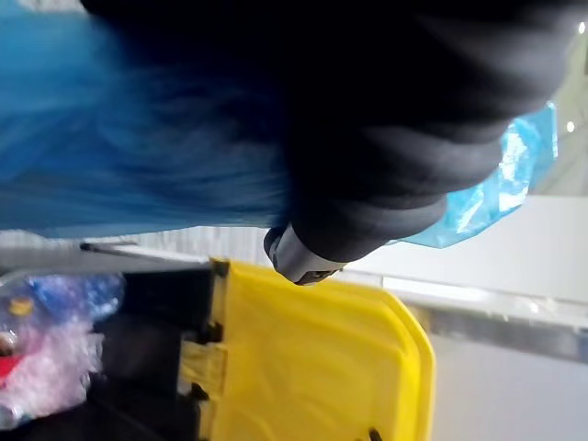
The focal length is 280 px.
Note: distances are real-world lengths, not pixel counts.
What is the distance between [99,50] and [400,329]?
33.5 cm

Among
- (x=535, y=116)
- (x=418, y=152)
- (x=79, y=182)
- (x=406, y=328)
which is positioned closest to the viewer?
(x=418, y=152)

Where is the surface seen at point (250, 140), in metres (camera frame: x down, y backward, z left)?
(-0.026, -0.080, 0.015)

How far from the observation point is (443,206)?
8.8 cm

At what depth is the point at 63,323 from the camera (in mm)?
424

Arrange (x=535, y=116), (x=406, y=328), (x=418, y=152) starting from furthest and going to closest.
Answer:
1. (x=406, y=328)
2. (x=535, y=116)
3. (x=418, y=152)

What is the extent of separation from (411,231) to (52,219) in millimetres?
127

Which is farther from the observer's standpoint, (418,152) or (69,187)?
(69,187)

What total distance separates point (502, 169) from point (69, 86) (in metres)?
0.15

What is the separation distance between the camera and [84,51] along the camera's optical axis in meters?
0.07

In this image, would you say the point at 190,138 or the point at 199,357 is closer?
the point at 190,138

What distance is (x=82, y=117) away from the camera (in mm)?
76

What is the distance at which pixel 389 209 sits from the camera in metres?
0.08

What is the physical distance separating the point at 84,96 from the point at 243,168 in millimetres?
45

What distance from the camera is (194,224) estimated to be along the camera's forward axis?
0.348ft

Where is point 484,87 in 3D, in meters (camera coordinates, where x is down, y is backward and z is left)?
(-0.028, -0.055, -0.037)

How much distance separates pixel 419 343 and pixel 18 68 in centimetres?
35.2

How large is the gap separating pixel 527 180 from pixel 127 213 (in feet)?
0.54

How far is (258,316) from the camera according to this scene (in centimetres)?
38.8

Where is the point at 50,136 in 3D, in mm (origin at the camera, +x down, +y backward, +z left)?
(-26, -76, 69)

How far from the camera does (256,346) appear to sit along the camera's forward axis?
38.5 centimetres

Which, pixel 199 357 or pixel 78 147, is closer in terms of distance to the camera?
pixel 78 147

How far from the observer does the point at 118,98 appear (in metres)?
0.08
